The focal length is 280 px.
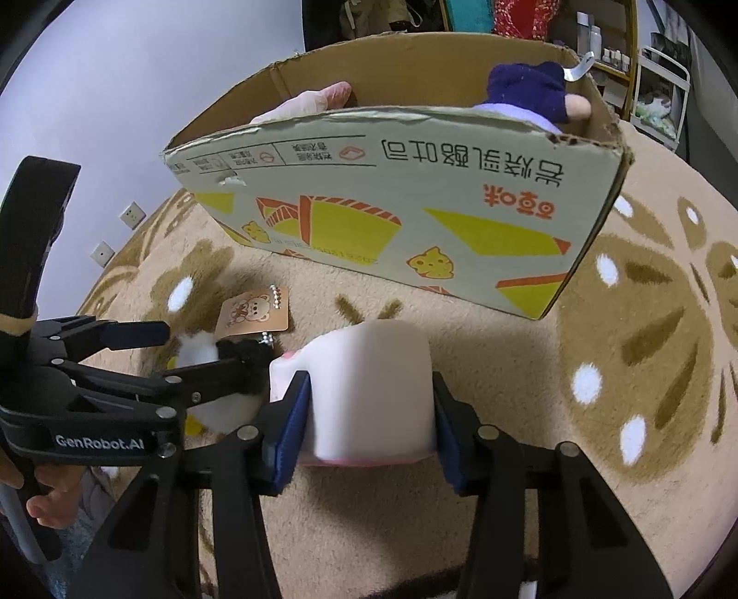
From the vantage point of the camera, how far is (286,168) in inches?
4.27

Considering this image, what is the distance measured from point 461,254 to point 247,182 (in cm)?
11.1

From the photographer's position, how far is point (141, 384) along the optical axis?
8.3 centimetres

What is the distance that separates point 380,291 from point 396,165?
9.3 cm

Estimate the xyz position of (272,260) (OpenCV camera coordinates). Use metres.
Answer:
(-0.073, -0.034, 0.207)

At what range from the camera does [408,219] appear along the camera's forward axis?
111 millimetres

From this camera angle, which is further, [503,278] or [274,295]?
[274,295]

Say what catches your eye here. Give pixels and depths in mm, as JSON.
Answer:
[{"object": "pink-white soft cube", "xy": [371, 392], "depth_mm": 87}, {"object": "purple plush", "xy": [531, 92], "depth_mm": 80}, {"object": "cardboard box", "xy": [415, 198], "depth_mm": 98}]

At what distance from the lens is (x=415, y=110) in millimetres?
64

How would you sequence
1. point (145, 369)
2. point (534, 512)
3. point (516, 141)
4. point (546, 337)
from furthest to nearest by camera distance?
1. point (145, 369)
2. point (546, 337)
3. point (534, 512)
4. point (516, 141)

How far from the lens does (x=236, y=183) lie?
0.437 feet

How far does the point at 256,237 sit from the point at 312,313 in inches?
3.02

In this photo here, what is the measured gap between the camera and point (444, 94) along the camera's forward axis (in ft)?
0.54

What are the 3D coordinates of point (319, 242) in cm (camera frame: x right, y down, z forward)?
(-2.9, -3.7, 16.3)

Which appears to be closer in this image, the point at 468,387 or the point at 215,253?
the point at 468,387

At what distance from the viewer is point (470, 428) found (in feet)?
0.25

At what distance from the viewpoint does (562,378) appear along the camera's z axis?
0.12m

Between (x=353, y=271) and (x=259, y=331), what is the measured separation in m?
0.07
